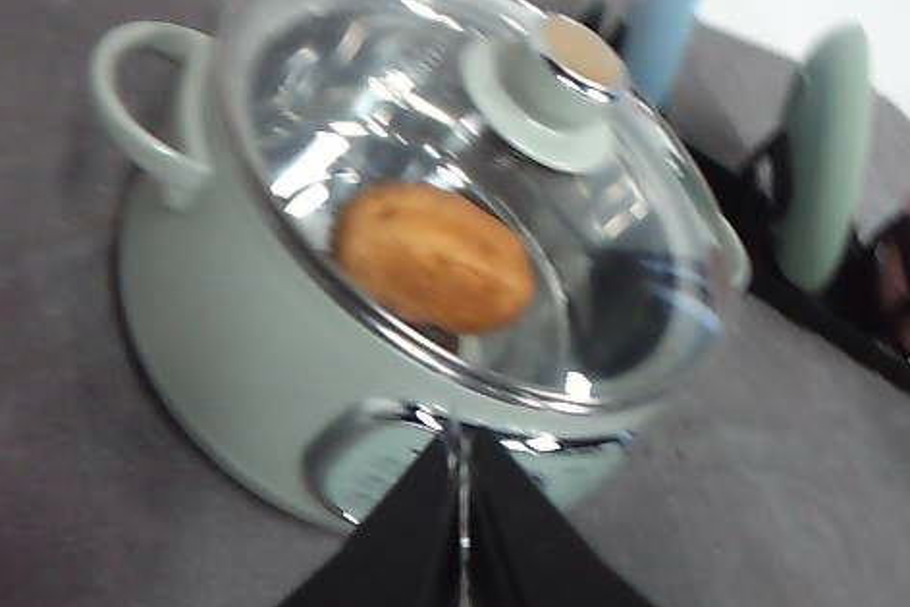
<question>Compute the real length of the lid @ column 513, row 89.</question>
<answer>231mm.</answer>
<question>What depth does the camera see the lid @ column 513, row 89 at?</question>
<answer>328mm.</answer>
